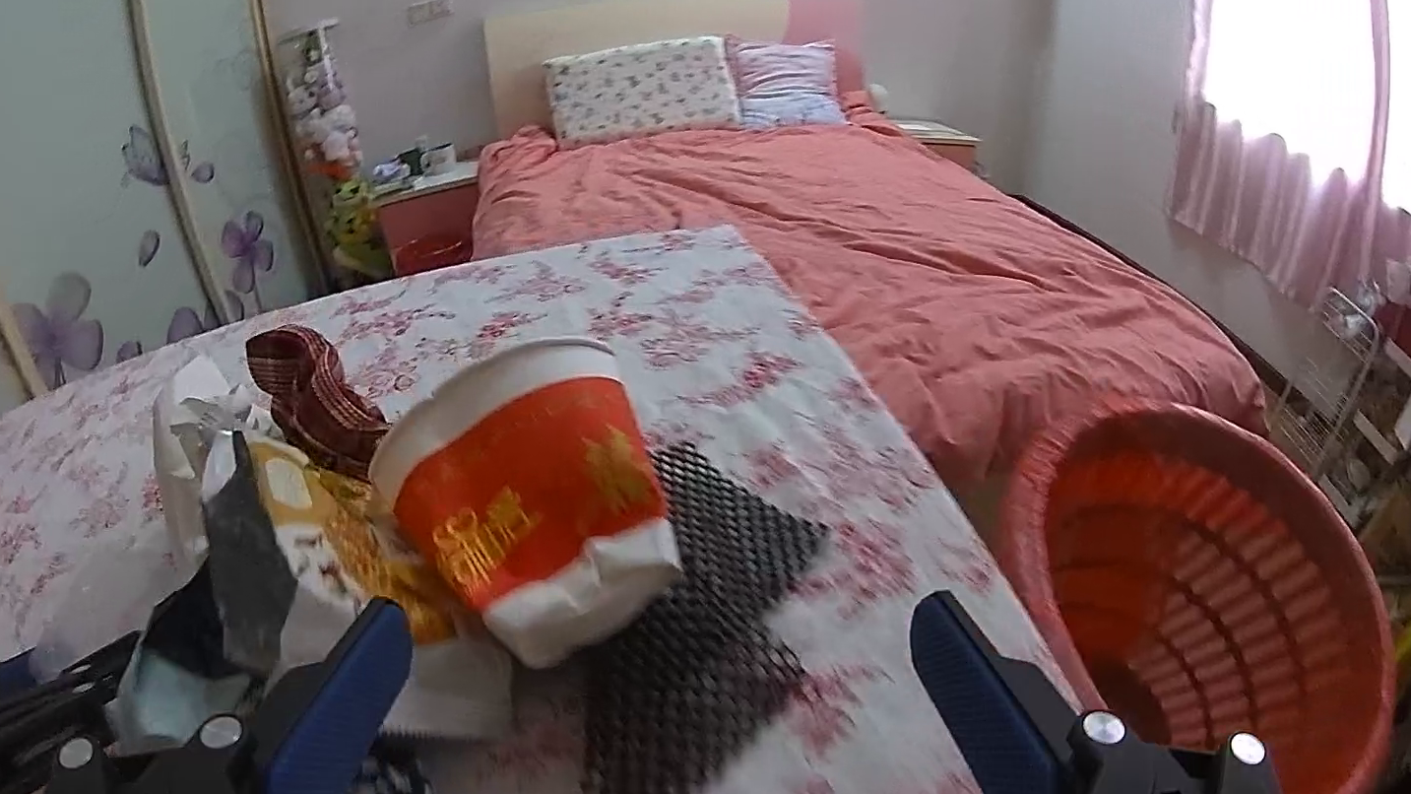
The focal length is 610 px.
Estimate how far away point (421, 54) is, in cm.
185.7
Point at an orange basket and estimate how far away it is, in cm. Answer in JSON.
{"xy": [1150, 602], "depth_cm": 32.9}
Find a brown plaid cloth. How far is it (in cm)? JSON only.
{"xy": [297, 366], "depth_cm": 20.3}
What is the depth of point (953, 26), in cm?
209.2
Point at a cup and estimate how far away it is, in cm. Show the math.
Pixel: (521, 477)
Endpoints: (436, 566), (640, 435)
Size in the image = sqrt((640 - 436)**2 + (566 - 435)**2) = 242 px
Actual size ~ 7.0 cm
Depth = focal length * actual size / size in the image = 610 * 7.0 / 242 = 17.6 cm
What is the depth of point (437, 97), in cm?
198.1
